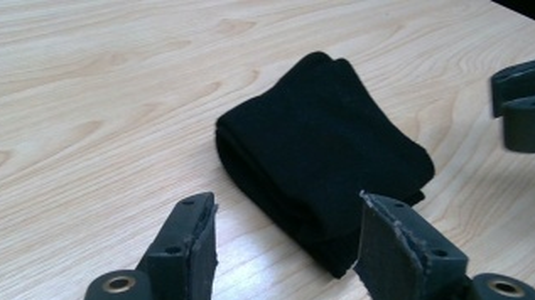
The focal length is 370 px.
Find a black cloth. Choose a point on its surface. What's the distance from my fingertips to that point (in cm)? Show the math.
Where the fingertips would meet: at (284, 226), depth ≈ 11.4 cm
Black cloth: at (311, 147), depth ≈ 17.0 cm
Forward = object depth - fingertip depth = 17.0 - 11.4 = 5.6 cm
Right of the fingertips ≈ 1.7 cm
Down from the fingertips ≈ -3.3 cm
Straight-line distance = sqrt(forward^2 + right^2 + down^2) = sqrt(5.6^2 + 1.7^2 + (-3.3)^2) = 6.7 cm
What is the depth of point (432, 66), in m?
0.30
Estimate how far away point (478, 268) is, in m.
0.18
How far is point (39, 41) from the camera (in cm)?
26.0
